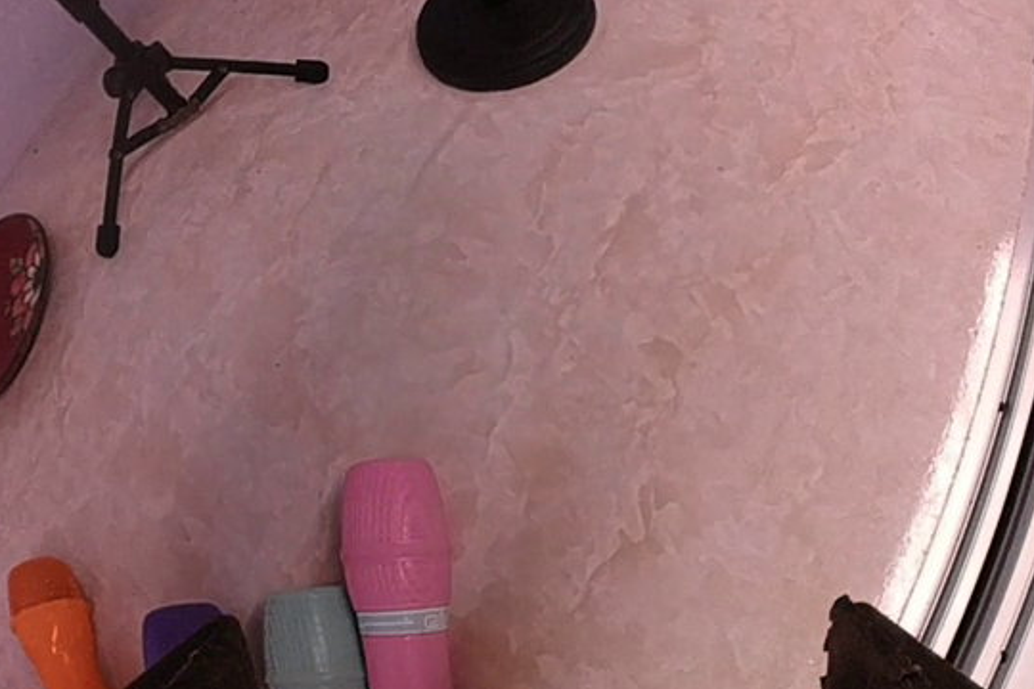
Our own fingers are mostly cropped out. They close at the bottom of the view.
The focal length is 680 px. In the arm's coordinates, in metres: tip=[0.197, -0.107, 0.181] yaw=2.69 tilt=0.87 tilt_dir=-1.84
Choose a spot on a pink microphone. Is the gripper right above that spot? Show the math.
Pink microphone: pixel (397, 538)
Going straight down, the gripper lands at: (633, 610)
Offset right in the image ≈ -0.084 m
Offset up in the image ≈ 0.029 m
Image right, in the arm's axes = (cos(yaw), sin(yaw)) = (cos(2.69), sin(2.69)) = (-0.900, 0.436)
Image up, in the arm's axes = (-sin(yaw), cos(yaw)) = (-0.436, -0.900)
Move = offset right × image right + offset up × image up = -0.084 × (-0.900, 0.436) + 0.029 × (-0.436, -0.900) = (0.063, -0.063) m
Target = tip + move = (0.197, -0.107) + (0.063, -0.063) = (0.260, -0.170) m
Length of the move = √(0.063² + (-0.063)²) = 0.089 m
Lined up (within 0.02 m)? 0.089 ≥ 0.02, so no
